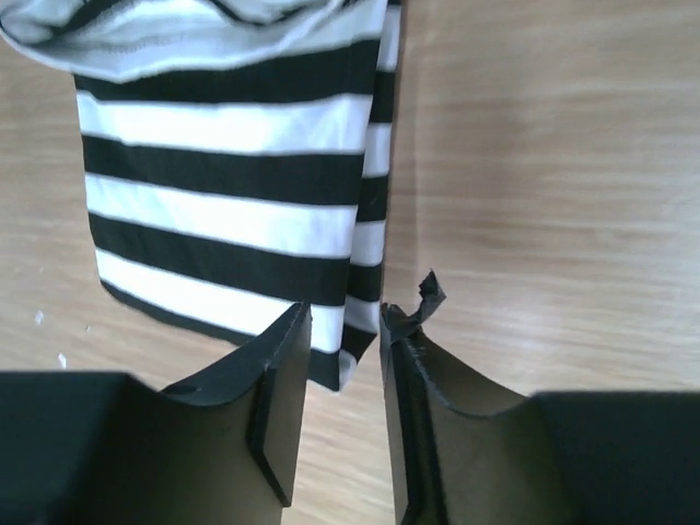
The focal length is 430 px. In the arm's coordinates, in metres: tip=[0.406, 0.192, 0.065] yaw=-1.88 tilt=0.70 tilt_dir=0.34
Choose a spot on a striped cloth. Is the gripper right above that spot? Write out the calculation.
Striped cloth: pixel (234, 115)
Where the gripper would land: (396, 270)
Error right in the picture ≈ -0.060 m
Error up in the picture ≈ 0.065 m
Picture right, in the arm's axes = (cos(yaw), sin(yaw)) = (cos(-1.88), sin(-1.88)) = (-0.304, -0.953)
Picture up, in the arm's axes = (-sin(yaw), cos(yaw)) = (0.953, -0.304)
Move = error right × picture right + error up × picture up = -0.060 × (-0.304, -0.953) + 0.065 × (0.953, -0.304) = (0.080, 0.037) m
Goal = tip + move = (0.406, 0.192) + (0.080, 0.037) = (0.486, 0.229) m
Length of the move = √(0.080² + 0.037²) = 0.088 m
Lined up (within 0.02 m)? 0.088 ≥ 0.02, so no
